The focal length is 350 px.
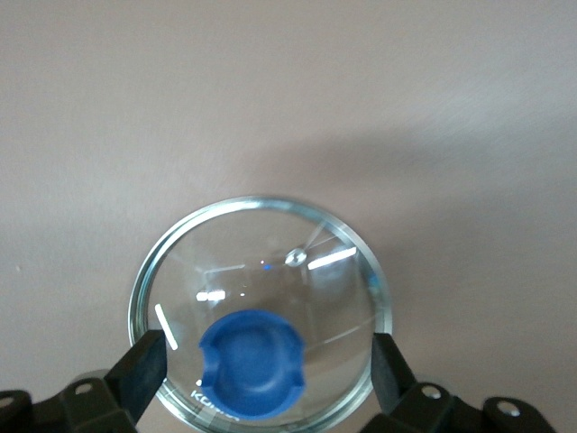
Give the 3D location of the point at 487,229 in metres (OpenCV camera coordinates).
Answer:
(0.130, 0.006, 0.230)

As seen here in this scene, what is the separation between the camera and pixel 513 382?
242mm

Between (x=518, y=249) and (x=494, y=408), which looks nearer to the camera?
(x=494, y=408)

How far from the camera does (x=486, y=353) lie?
0.786ft

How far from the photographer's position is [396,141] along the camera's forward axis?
22.4cm

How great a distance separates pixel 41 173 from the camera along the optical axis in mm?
224

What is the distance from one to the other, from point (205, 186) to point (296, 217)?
0.204 ft

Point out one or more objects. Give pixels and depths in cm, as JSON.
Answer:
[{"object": "blue knob", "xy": [253, 362], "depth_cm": 18.1}]

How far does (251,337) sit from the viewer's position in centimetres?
17.9

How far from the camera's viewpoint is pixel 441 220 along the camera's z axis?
0.752ft

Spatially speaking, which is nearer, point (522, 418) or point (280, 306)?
point (522, 418)

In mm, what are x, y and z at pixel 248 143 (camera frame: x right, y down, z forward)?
(-27, -49, 223)

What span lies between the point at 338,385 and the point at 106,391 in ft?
0.58

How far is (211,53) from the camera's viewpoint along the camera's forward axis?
0.22 metres

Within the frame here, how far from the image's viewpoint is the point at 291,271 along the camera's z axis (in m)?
0.23

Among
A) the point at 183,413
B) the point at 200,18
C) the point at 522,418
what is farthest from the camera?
the point at 183,413

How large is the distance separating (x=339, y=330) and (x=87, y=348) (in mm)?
172

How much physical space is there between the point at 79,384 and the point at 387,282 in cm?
18.2
